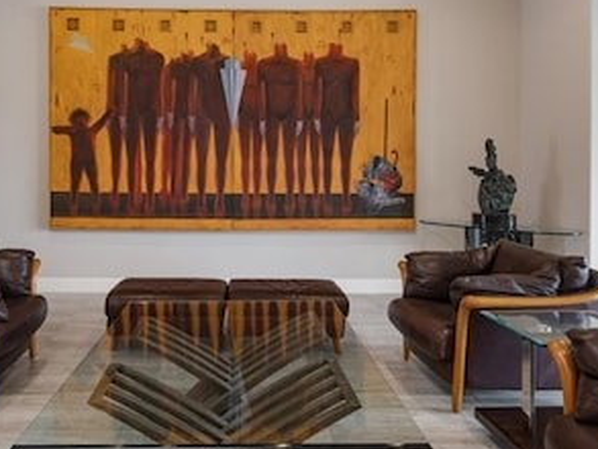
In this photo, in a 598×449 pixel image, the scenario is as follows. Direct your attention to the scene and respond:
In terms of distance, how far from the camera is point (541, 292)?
3415 mm

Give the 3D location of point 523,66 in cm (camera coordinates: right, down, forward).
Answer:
(208, -150, 596)

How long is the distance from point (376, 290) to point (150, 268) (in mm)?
2139

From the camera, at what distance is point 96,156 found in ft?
18.3

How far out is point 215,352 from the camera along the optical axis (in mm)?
2866

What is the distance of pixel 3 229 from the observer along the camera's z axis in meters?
5.62

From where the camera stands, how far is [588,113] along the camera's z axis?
16.1ft

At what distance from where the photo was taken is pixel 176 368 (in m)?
2.60

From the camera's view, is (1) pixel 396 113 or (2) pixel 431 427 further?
(1) pixel 396 113

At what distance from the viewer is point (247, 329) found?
3247 millimetres

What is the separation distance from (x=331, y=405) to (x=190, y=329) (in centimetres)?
118

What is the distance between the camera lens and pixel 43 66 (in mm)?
5520

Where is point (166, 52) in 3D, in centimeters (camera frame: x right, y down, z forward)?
(-124, -160, 556)

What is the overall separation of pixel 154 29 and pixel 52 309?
2.65 meters

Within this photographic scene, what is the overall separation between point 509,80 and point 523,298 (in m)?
3.31

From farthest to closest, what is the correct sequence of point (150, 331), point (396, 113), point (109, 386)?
1. point (396, 113)
2. point (150, 331)
3. point (109, 386)

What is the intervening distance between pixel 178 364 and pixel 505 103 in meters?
4.54

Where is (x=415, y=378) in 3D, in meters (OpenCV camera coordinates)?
(0.67, 0.90, 3.93)

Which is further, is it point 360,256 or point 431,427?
point 360,256

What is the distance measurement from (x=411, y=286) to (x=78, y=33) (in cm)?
372

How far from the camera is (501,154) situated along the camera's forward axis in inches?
240

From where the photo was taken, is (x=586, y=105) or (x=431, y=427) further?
(x=586, y=105)

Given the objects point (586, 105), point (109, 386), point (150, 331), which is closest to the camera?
point (109, 386)
